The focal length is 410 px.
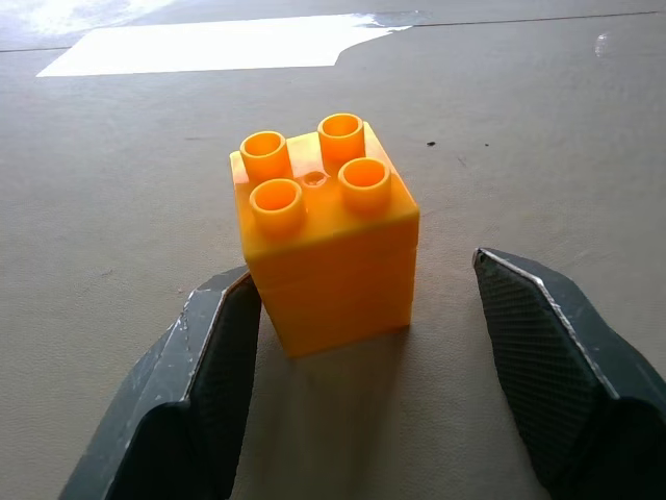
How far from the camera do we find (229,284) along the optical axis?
3.57 inches

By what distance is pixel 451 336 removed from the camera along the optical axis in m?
0.097

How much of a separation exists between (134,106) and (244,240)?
0.534 ft

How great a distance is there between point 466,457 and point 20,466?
9.3 cm

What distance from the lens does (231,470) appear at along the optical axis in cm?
7.5

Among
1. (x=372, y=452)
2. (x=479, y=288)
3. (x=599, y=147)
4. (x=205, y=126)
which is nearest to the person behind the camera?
(x=372, y=452)

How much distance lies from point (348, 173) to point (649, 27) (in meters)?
0.205

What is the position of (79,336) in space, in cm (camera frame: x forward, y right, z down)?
(10.7, -6.7, 2.2)

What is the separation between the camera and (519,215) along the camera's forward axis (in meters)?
0.120

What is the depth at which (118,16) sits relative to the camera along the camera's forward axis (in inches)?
12.18

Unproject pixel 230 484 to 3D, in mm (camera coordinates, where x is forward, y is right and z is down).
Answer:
(76, -19, 43)

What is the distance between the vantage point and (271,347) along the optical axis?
101 mm

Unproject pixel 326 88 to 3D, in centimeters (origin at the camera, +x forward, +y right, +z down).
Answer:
(18.8, -0.3, -7.5)

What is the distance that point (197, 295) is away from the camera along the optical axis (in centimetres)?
8.6

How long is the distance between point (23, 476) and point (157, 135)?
0.444 feet

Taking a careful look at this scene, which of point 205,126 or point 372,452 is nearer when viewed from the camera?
point 372,452

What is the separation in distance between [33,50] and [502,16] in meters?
0.303

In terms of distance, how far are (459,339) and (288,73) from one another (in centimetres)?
16.2

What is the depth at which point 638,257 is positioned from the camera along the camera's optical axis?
105mm

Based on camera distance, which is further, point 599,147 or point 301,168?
point 599,147

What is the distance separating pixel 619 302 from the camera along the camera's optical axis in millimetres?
96

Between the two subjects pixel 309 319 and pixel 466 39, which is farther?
pixel 466 39

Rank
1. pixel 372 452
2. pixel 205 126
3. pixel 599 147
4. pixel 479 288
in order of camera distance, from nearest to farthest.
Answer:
pixel 372 452, pixel 479 288, pixel 599 147, pixel 205 126
